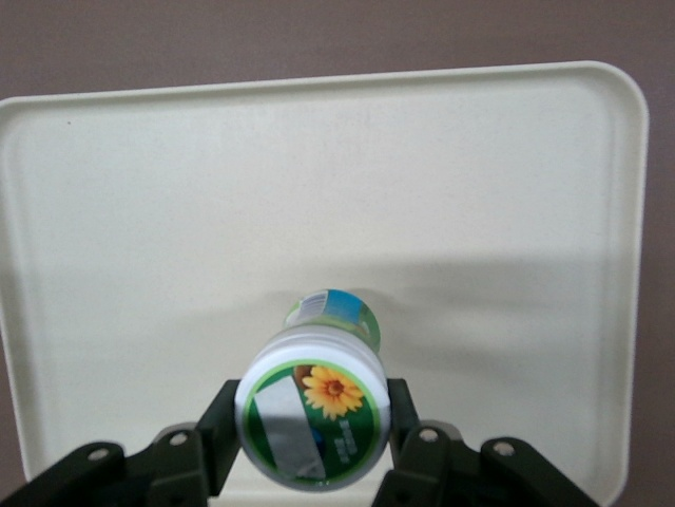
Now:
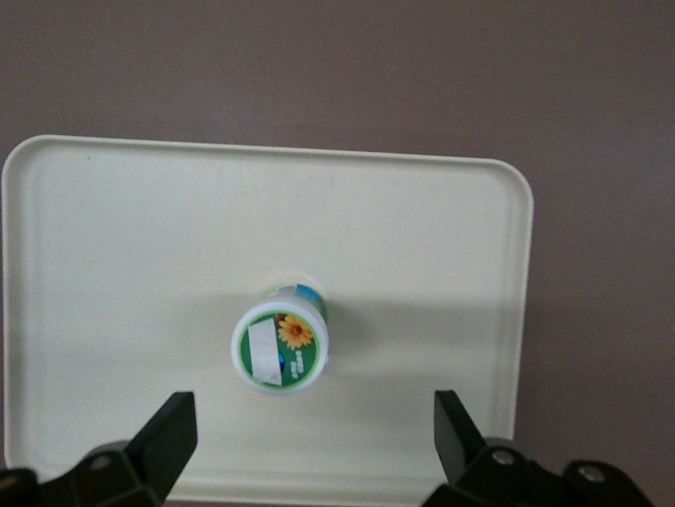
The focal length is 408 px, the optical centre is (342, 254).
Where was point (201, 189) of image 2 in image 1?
[206, 146]
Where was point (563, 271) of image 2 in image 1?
out of view
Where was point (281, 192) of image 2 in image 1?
[304, 139]
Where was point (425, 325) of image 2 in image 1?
[503, 294]
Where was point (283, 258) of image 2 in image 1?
[314, 223]
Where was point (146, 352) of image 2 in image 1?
[164, 349]
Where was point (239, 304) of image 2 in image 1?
[267, 285]
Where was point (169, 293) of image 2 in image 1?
[182, 278]
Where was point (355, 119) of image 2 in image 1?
[392, 31]
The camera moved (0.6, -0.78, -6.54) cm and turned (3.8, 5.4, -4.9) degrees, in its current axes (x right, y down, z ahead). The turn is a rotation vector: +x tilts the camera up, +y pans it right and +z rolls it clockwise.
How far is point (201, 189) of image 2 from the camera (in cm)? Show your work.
Same point in image 1: (206, 146)
Lens distortion: small
Corrected for the turn = (206, 146) rotated by (-3.8, -5.4, 4.9) degrees = (173, 158)
Disparity in y = 158 − 189 = -31 px
Pixels from centre = 158 − 254 = -96 px
Depth = (focal length × move down − pixels from centre × move ahead) ÷ disparity = (408 × (-0.78) − (-96) × (-6.54)) ÷ (-31) = (-318.24 − 627.84) ÷ (-31) = -946.08 ÷ (-31) = 30.5 cm
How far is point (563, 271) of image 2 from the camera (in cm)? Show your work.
Same point in image 1: out of view, so can't triangulate
Depth ≈ 31.4 cm
